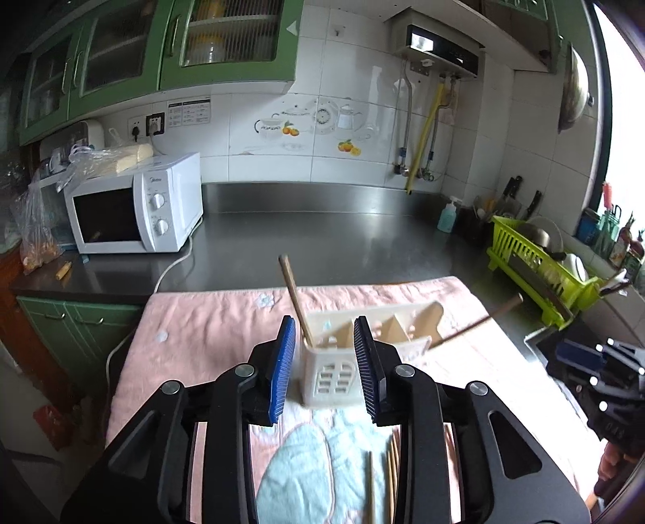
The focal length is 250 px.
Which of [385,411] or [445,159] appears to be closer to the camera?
[385,411]

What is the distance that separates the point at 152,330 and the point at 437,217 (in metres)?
1.19

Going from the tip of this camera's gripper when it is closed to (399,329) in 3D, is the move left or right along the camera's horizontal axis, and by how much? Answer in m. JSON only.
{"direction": "right", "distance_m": 0.100}

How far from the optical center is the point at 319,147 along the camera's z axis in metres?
0.90

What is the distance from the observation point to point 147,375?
294 mm

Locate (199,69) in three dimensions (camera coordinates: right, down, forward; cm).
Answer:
(-31.1, -47.2, 41.8)

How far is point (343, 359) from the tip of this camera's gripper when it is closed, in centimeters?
13.8

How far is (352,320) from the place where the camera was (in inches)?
11.82

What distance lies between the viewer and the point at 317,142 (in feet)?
2.93

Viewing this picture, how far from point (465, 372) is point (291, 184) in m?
0.86

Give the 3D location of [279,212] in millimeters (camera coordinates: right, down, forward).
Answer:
(-180, -192, 976)

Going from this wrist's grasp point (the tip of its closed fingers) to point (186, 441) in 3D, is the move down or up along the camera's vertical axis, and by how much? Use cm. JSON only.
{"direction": "down", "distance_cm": 1.7}

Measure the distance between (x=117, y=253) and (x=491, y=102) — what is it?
155.1 centimetres

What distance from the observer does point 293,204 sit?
3.224 feet

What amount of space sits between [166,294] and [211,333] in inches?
6.55

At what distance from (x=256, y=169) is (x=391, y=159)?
1.856ft

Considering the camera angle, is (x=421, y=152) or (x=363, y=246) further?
(x=421, y=152)

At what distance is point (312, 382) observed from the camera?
0.27 meters

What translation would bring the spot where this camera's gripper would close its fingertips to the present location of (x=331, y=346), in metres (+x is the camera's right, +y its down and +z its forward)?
(0.008, 0.078, 0.181)

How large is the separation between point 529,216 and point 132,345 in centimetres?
135.7

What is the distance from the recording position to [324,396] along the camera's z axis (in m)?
0.29

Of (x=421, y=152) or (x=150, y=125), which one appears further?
(x=421, y=152)

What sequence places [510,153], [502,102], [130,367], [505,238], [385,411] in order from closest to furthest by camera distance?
[385,411]
[130,367]
[505,238]
[502,102]
[510,153]

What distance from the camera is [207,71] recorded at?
0.43 meters

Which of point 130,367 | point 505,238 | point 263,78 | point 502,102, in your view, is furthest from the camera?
point 502,102

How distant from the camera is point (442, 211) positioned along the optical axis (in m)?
0.99

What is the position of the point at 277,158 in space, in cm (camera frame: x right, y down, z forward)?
(-18.1, -39.3, 89.2)
